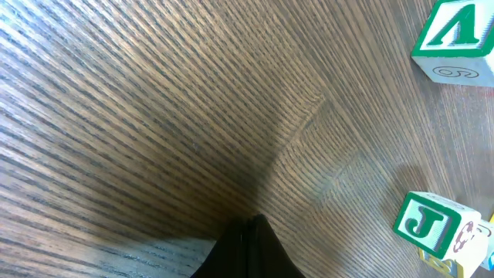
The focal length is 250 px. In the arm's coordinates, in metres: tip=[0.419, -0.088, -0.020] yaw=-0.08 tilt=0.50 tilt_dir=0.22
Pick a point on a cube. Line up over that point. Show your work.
Cube: pixel (436, 223)
Where the gripper would land: (242, 223)
Offset right in the picture: about 0.117 m
Offset up in the picture: about -0.028 m
Picture right, in the arm's axes = (cos(yaw), sin(yaw)) = (cos(-0.08), sin(-0.08)) = (0.997, -0.080)
Picture up, in the arm's axes = (-sin(yaw), cos(yaw)) = (0.080, 0.997)
Move = offset right * picture right + offset up * picture up = 0.117 * (0.997, -0.080) + (-0.028) * (0.080, 0.997) = (0.114, -0.037) m
Goal = tip + move = (0.419, -0.088) + (0.114, -0.037) = (0.533, -0.125) m
Length of the move = sqrt(0.114^2 + (-0.037)^2) = 0.120 m
Already lined up (within 0.02 m)? 0.120 >= 0.02, so no
